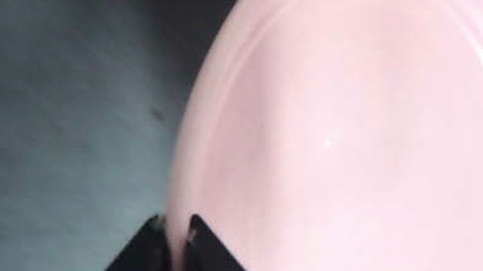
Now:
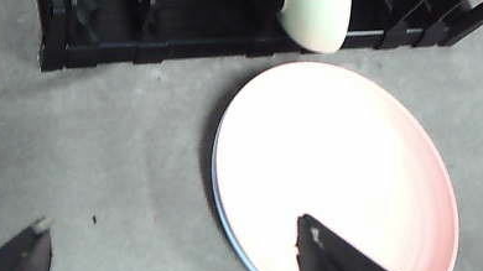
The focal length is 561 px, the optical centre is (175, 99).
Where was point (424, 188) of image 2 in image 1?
out of view
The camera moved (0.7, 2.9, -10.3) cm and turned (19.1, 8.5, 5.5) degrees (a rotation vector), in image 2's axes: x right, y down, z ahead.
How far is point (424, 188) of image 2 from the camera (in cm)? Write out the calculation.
In image 1: out of view, so can't triangulate
Depth ≈ 45.7 cm
